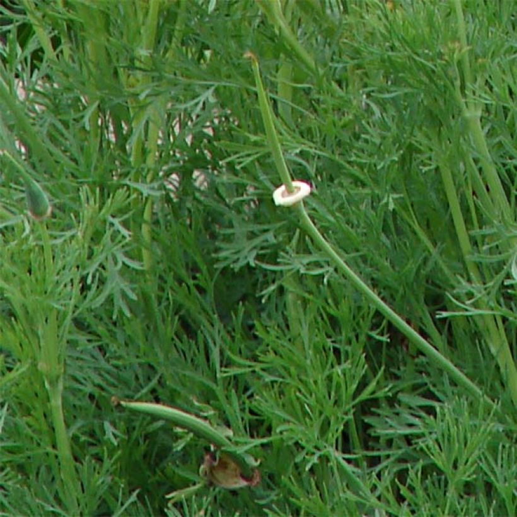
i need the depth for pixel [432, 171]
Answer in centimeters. 78.5 centimeters
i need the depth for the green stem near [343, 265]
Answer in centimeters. 69.8 centimeters
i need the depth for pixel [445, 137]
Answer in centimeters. 75.1 centimeters
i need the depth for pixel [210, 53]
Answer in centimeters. 79.3 centimeters
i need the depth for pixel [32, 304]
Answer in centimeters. 69.6 centimeters
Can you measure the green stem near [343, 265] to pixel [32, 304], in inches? 4.7 inches
